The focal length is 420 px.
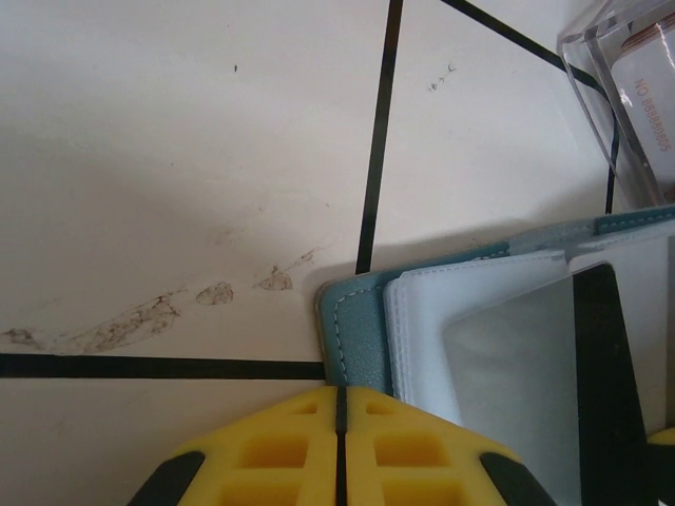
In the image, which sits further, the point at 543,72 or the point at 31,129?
the point at 543,72

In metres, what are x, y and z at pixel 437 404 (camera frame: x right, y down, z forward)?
(0.024, 0.035, 0.099)

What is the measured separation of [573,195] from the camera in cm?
13.8

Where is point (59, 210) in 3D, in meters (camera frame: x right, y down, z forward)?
(-0.047, -0.008, 0.070)

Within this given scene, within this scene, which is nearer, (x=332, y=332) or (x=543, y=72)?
(x=332, y=332)

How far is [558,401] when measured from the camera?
0.381ft

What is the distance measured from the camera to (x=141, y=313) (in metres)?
0.077

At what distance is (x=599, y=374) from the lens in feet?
0.405

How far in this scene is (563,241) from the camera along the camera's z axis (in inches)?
4.88

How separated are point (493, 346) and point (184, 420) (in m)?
0.075

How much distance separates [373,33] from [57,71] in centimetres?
6.8

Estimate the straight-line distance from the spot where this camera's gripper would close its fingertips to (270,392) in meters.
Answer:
0.017

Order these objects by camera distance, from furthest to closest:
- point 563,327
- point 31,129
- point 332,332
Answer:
point 563,327 → point 332,332 → point 31,129

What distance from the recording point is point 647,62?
0.430 ft

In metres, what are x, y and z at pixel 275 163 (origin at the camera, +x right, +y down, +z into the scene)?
(-0.013, -0.020, 0.089)

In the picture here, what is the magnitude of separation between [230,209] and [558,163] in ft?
0.354

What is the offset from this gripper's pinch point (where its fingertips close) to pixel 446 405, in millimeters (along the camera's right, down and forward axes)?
(25, 2, 7)

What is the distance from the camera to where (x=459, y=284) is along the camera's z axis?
0.101 metres

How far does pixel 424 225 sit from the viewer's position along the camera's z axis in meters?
0.108

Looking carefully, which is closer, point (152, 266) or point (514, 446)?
point (152, 266)

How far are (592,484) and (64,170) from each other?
0.156 metres

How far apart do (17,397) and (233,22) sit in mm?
79

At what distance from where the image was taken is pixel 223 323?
8.4cm

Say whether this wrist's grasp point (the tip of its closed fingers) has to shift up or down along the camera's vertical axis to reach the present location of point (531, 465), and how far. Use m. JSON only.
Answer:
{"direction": "down", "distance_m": 0.023}

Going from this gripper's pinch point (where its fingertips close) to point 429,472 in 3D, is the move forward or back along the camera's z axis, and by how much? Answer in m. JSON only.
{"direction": "back", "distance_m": 0.036}

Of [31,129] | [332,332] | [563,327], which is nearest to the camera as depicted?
[31,129]

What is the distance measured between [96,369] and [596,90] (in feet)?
0.553
